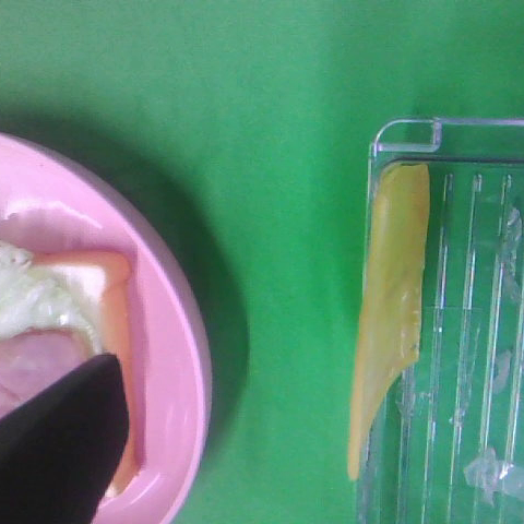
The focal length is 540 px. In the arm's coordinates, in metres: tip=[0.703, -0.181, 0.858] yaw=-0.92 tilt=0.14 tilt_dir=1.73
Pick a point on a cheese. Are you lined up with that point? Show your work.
Cheese: pixel (390, 295)
Going straight down, the gripper lands at: (352, 237)
Gap right in the image ≈ 0.015 m
Gap up in the image ≈ -0.007 m
Image right, in the arm's axes = (cos(yaw), sin(yaw)) = (cos(-0.92), sin(-0.92)) = (0.606, -0.796)
Image up, in the arm's axes = (-sin(yaw), cos(yaw)) = (0.796, 0.606)
Move = gap right × image right + gap up × image up = 0.015 × (0.606, -0.796) + (-0.007) × (0.796, 0.606) = (0.004, -0.016) m
New position = tip + move = (0.703, -0.181) + (0.004, -0.016) = (0.707, -0.197) m
Length of the move = √(0.004² + (-0.016)²) = 0.016 m
Lined up (within 0.02 m)? 0.016 < 0.02, so yes
